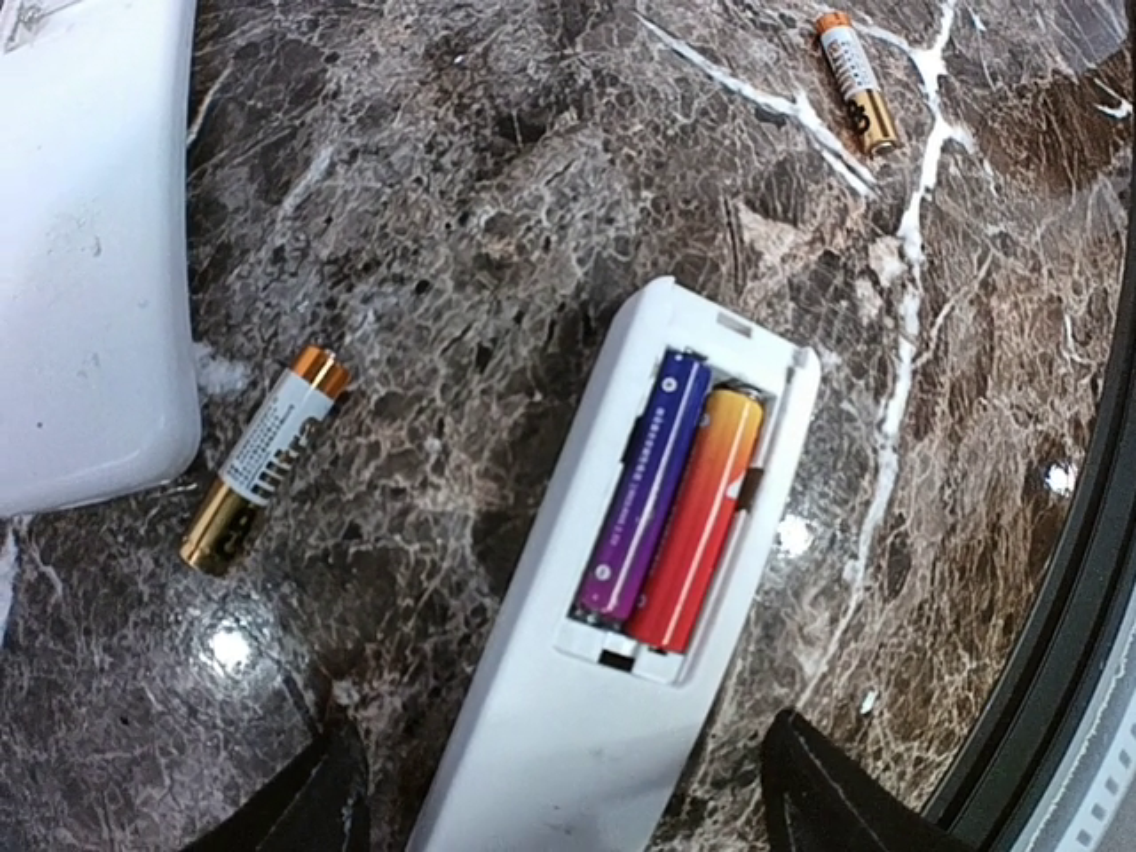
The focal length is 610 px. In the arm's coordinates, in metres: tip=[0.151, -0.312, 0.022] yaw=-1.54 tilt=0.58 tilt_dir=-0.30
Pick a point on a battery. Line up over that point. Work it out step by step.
Battery: pixel (677, 586)
Going straight down, the gripper lands at: (567, 751)
Gap right in the picture ≈ 0.016 m
Gap up in the picture ≈ 0.030 m
Picture right, in the arm's axes = (cos(yaw), sin(yaw)) = (cos(-1.54), sin(-1.54)) = (0.031, -1.000)
Picture up, in the arm's axes = (-sin(yaw), cos(yaw)) = (1.000, 0.031)
Move = gap right × picture right + gap up × picture up = 0.016 × (0.031, -1.000) + 0.030 × (1.000, 0.031) = (0.030, -0.015) m
Target = tip + move = (0.151, -0.312) + (0.030, -0.015) = (0.181, -0.327) m
Length of the move = √(0.030² + (-0.015)²) = 0.034 m
Lined up to begin with (within 0.02 m)? 0.034 ≥ 0.02, so no
